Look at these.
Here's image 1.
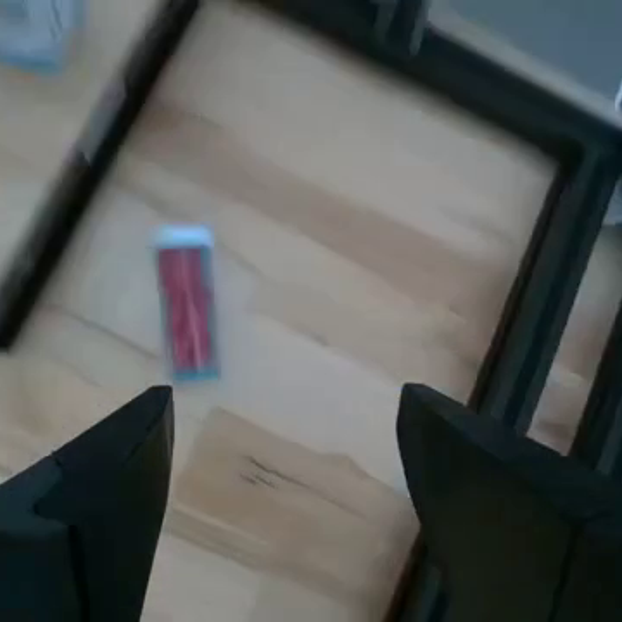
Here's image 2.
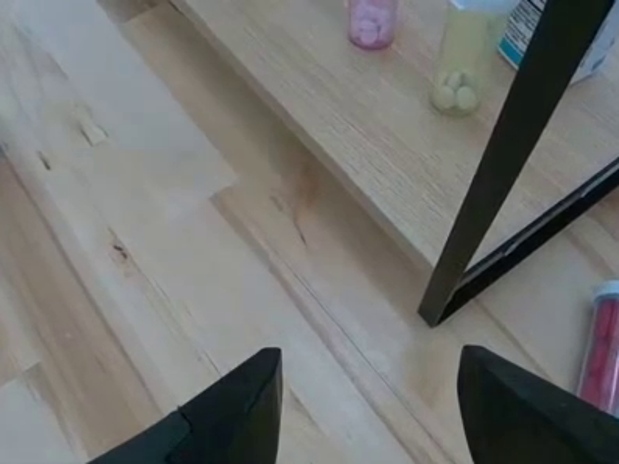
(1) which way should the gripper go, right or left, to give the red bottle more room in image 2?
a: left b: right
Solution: a
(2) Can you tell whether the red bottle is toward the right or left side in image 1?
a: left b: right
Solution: a
